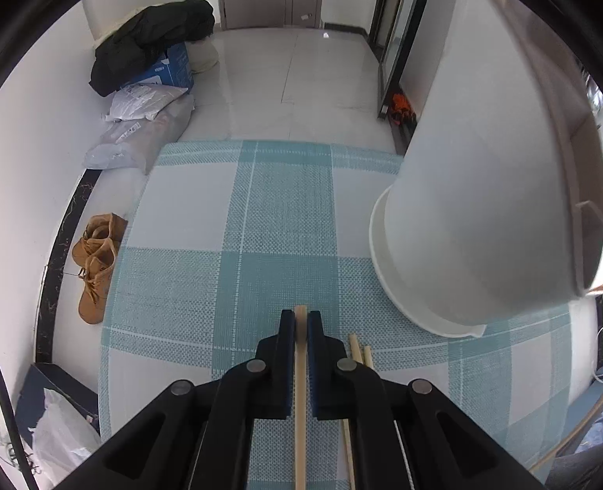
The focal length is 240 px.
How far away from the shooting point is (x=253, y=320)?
130mm

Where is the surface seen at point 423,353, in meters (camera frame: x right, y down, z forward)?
(0.077, 0.066, 0.126)

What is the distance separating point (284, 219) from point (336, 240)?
37 millimetres

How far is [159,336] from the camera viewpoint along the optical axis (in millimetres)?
120

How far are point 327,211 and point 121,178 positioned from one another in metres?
0.891

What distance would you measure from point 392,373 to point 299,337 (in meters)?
0.061

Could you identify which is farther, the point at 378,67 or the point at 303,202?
the point at 378,67

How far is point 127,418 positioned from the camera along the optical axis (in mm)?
92

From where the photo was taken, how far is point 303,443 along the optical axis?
3.89 inches

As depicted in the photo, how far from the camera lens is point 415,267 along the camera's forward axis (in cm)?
10.3

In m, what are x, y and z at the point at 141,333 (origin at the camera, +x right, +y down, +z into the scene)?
(-0.099, 0.053, 0.118)

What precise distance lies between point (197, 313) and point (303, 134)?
799 mm

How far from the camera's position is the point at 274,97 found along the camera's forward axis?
35.25 inches

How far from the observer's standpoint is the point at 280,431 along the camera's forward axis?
0.340 feet

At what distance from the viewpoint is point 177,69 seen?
72.8 centimetres

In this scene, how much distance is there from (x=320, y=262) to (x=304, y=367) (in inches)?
2.50

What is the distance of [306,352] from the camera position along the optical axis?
119 mm

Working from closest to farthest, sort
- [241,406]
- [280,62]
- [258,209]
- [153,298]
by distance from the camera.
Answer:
[241,406], [153,298], [258,209], [280,62]

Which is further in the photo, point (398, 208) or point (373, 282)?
point (373, 282)

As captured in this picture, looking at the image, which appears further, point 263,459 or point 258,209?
point 258,209

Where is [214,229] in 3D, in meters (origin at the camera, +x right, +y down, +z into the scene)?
(-0.057, -0.010, 0.152)

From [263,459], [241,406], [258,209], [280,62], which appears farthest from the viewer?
[280,62]
